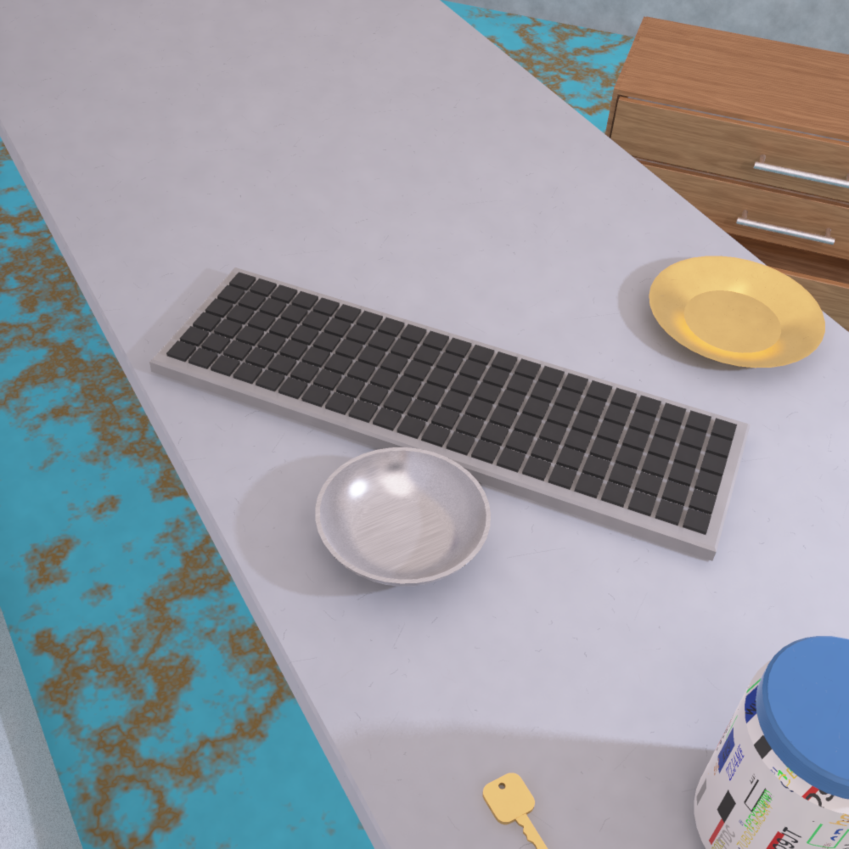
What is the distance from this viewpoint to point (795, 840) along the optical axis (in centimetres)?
50.3

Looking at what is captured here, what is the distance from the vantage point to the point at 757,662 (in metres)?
0.657

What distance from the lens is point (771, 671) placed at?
502 millimetres

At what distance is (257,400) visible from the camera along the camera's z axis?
78.2cm

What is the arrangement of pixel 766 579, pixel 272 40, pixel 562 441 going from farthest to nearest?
pixel 272 40 > pixel 562 441 > pixel 766 579

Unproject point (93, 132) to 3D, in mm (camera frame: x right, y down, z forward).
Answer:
(-326, -288, 1045)

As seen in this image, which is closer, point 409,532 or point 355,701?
point 355,701

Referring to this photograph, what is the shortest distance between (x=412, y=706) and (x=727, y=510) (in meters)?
0.261

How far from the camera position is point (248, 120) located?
1.076 meters

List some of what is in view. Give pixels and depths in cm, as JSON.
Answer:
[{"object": "bowl", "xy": [402, 516], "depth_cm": 71.9}, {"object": "plate", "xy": [737, 312], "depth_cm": 89.3}]

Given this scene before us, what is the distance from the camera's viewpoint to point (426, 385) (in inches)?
31.16

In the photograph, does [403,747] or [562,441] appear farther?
[562,441]

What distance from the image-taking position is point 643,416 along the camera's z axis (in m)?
0.781

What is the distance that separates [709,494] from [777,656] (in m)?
0.232

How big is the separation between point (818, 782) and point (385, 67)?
0.916 metres

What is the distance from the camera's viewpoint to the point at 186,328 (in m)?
0.827

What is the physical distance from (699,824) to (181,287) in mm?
575

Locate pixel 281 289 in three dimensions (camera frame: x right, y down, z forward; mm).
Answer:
(-116, -109, 862)
